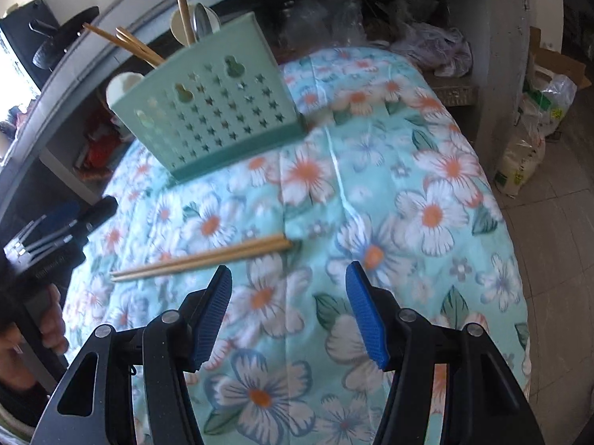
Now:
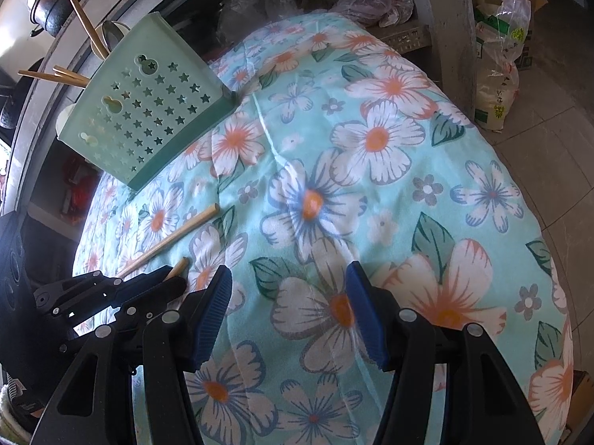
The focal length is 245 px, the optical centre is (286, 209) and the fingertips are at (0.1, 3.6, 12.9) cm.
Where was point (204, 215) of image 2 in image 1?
[273, 242]
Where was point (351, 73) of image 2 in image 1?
[420, 140]
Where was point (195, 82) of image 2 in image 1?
[275, 99]
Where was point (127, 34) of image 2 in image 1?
[220, 27]
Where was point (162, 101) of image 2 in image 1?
[236, 107]
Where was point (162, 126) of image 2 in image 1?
[227, 130]
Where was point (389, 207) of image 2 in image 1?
[431, 276]
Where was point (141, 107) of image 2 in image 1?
[212, 106]
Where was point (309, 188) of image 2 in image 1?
[373, 243]
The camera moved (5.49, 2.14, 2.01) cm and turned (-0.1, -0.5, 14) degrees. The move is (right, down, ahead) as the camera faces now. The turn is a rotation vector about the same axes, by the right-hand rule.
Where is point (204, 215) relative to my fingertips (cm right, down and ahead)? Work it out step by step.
Same point in image 1: (273, 242)
Lens distortion: small
Without the rotation = (273, 242) rotated by (0.1, 0.5, -14) degrees = (283, 243)
Parallax in x = 283 - 204 = 79 px
Pixels from centre = 283 - 286 = -3 px
Depth = (focal length * move right - pixels from centre * move ahead) / parallax = (245 * 5.49 - (-3) * 2.01) / 79 = (1345.05 - (-6.03)) / 79 = 1351.08 / 79 = 17.1 cm
Right of the camera: about -6.0 cm
Down from the camera: about 0.4 cm
From the fingertips = (right, down, depth) - fingertips = (-6.0, 0.4, 17.1) - (0.1, 3.6, 12.9) = (-6.1, -3.2, 4.2) cm
Between the fingers? no
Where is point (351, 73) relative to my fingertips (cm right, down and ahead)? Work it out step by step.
Same point in image 1: (420, 140)
Lens distortion: too large to triangulate
Estimated depth: about 18.6 cm
Right of the camera: about 5.7 cm
Down from the camera: about -12.0 cm
From the fingertips = (right, down, depth) - fingertips = (5.7, -12.0, 18.6) - (0.1, 3.6, 12.9) = (5.6, -15.6, 5.7) cm
Between the fingers? no
